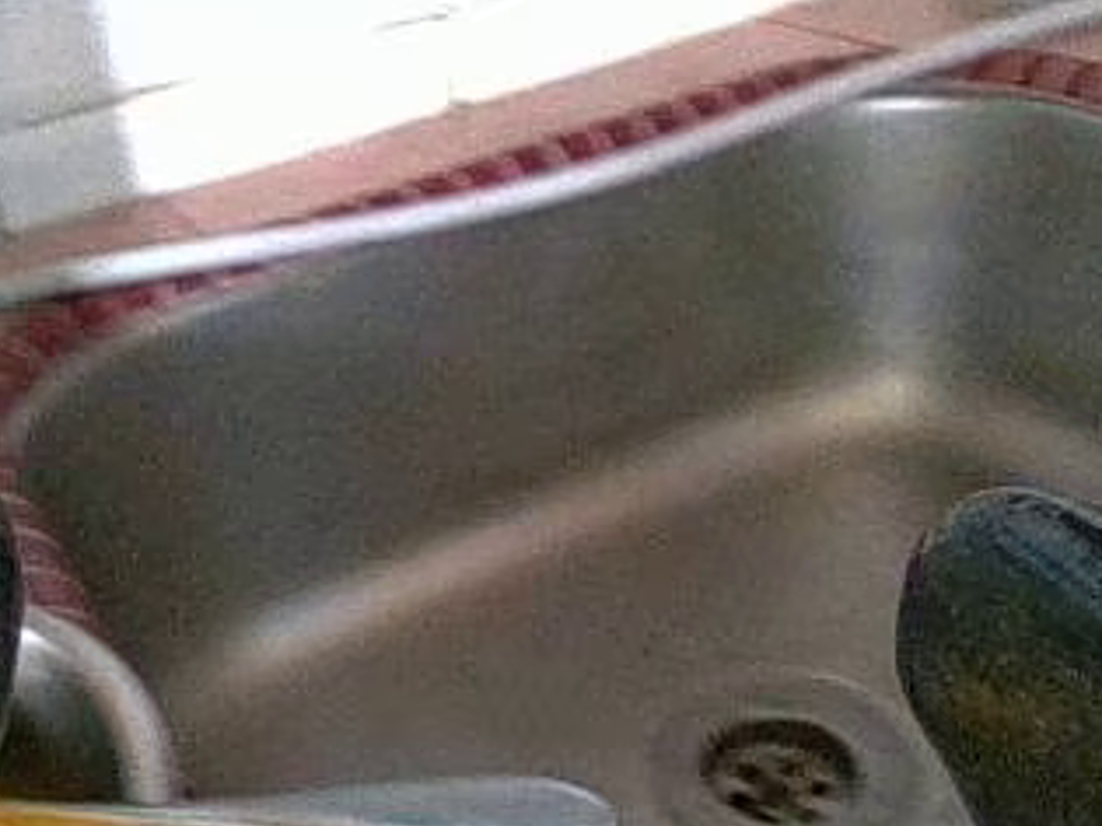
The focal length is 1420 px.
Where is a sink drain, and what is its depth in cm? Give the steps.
Position in the image: (788, 768)
Edges: (655, 768), (918, 768)
Span in the image = 918 - 655 = 263 px
True span ≈ 8.2 cm
Depth = focal length * true span / span in the image = 1420 * 8.2 / 263 = 44.3 cm
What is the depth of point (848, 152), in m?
0.531
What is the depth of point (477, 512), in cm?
53.4
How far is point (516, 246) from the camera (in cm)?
49.7
